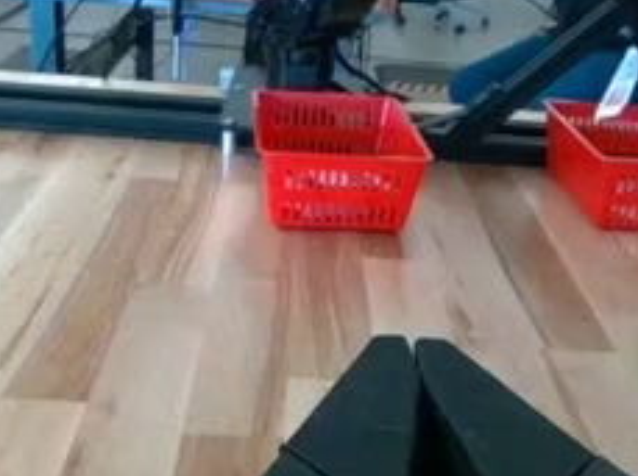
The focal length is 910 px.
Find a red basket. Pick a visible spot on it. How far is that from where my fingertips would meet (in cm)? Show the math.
Where the fingertips would meet: pixel (423, 393), depth ≈ 11.0 cm
Red basket: pixel (349, 126), depth ≈ 71.7 cm
Forward = object depth - fingertip depth = 71.7 - 11.0 = 60.7 cm
Right of the fingertips ≈ -0.3 cm
Down from the fingertips ≈ -10.6 cm
Distance = √(forward² + right² + down²) = √(60.7² + (-0.3)² + (-10.6)²) = 61.6 cm
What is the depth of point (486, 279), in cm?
56.2
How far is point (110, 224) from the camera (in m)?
0.597
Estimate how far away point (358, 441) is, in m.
0.076
